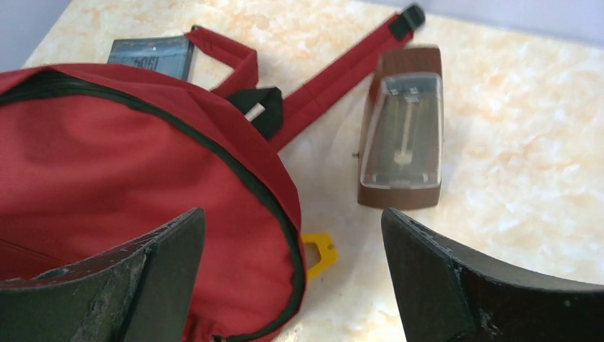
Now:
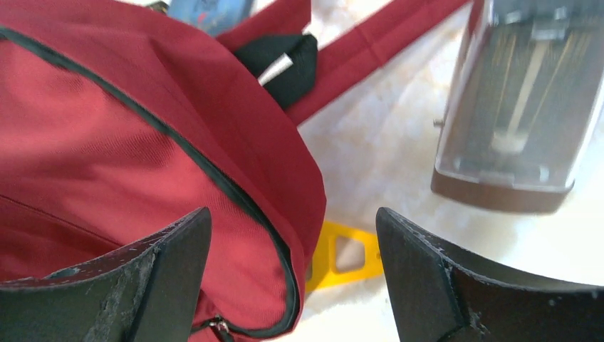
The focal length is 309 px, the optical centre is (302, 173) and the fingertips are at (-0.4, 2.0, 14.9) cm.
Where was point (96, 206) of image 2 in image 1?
[105, 240]
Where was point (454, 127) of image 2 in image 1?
[371, 152]
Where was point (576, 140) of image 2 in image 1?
[436, 154]
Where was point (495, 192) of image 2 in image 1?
[400, 195]
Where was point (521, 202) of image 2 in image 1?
[416, 200]
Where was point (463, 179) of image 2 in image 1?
[379, 188]
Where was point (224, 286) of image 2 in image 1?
[230, 292]
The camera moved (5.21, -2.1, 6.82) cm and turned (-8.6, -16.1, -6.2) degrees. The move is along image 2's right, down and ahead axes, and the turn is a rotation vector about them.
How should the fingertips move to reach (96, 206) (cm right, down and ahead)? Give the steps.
In image 1: (105, 240)
Lens distortion: small
Corrected for the turn = (105, 240) rotated by (8.6, 16.1, 6.2) degrees = (210, 173)
Disparity in x = 210 - 96 = 114 px
Pixels from centre = 210 - 302 = -92 px
Depth = (focal length * move right - pixels from centre * move ahead) / disparity = (309 * 5.21 - (-92) * 6.82) / 114 = (1609.89 - (-627.44)) / 114 = 2237.33 / 114 = 19.6 cm
Right of the camera = (x - centre x) * depth / focal length = (96 - 302) * 19.6 / 309 = -13.1 cm
Down from the camera = (y - centre y) * depth / focal length = (206 - 173) * 19.6 / 309 = 2.1 cm
From the fingertips = (right, down, depth) - fingertips = (-13.1, 2.1, 19.6) - (-0.4, 2.0, 14.9) = (-12.7, 0.1, 4.7) cm
Between the fingers? no
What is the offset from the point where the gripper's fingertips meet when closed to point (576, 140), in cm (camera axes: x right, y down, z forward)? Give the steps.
In image 1: (436, 154)
Lens distortion: small
Corrected for the turn = (436, 154) rotated by (8.6, 16.1, 6.2) degrees = (566, 121)
Disparity in y = 121 - 140 = -19 px
Pixels from centre = 121 - 173 = -52 px
Depth = (focal length * move down - pixels from centre * move ahead) / disparity = (309 * (-2.1) - (-52) * 6.82) / (-19) = (-648.9 - (-354.64)) / (-19) = -294.26 / (-19) = 15.5 cm
Right of the camera ~ 14.0 cm
Down from the camera ~ -1.7 cm
From the fingertips = (right, down, depth) - fingertips = (14.0, -1.7, 15.5) - (-0.4, 2.0, 14.9) = (14.4, -3.7, 0.6) cm
Between the fingers? no
